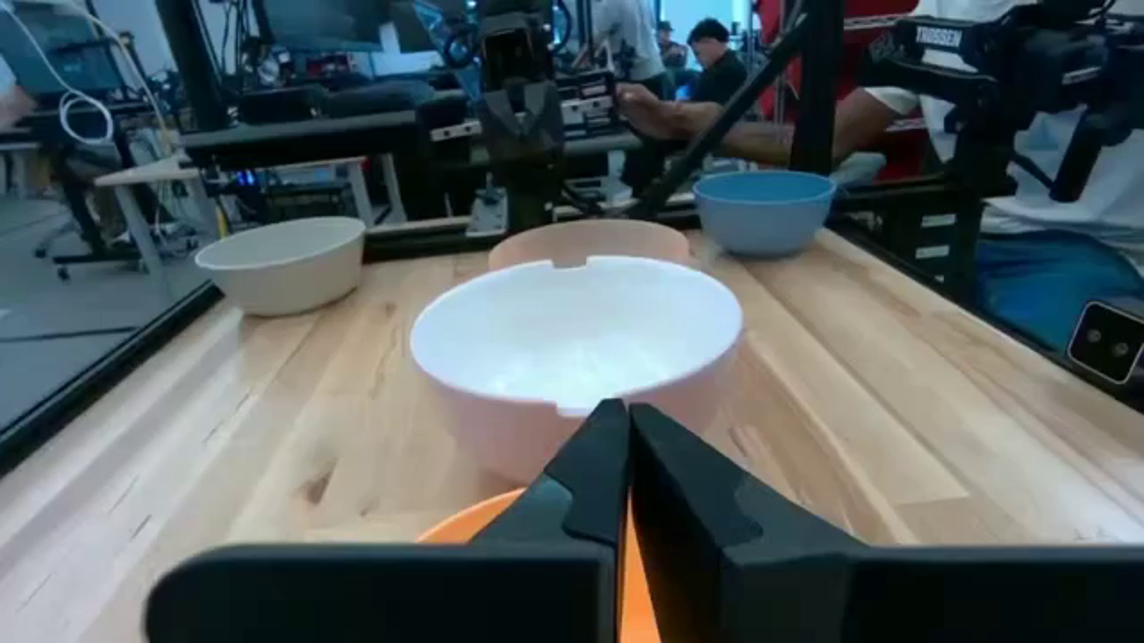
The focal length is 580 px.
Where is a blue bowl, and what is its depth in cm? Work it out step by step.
Location: (764, 208)
Endpoints: (699, 213), (828, 213)
Apparent size = 828 - 699 = 129 px
True size: about 13.3 cm
Distance from the camera = focal length * true size / apparent size = 580 * 13.3 / 129 = 59.8 cm
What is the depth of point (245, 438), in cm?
40.5
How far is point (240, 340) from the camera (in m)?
0.556
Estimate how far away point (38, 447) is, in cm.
41.6
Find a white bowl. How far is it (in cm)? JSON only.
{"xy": [283, 267], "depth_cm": 55.8}
